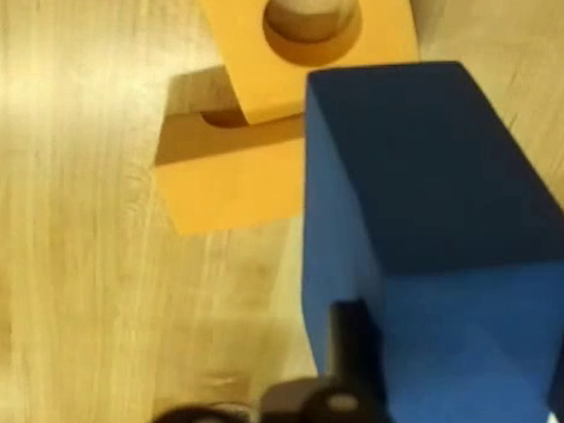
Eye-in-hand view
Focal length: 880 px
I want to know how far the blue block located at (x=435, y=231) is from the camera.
approx. 6 in
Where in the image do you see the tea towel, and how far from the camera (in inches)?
not in the image
